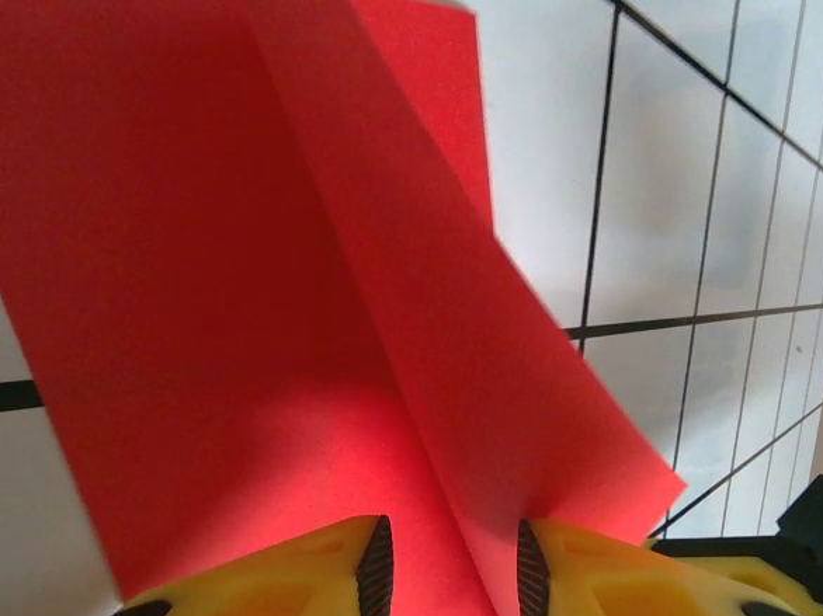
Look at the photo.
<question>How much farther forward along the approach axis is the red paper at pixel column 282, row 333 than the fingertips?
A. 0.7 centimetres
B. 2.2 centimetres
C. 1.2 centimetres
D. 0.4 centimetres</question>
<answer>B</answer>
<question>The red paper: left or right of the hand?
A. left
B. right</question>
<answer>A</answer>
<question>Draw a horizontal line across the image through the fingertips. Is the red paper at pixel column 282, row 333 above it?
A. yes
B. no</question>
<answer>A</answer>
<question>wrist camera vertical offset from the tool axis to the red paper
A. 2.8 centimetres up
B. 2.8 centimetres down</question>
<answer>A</answer>
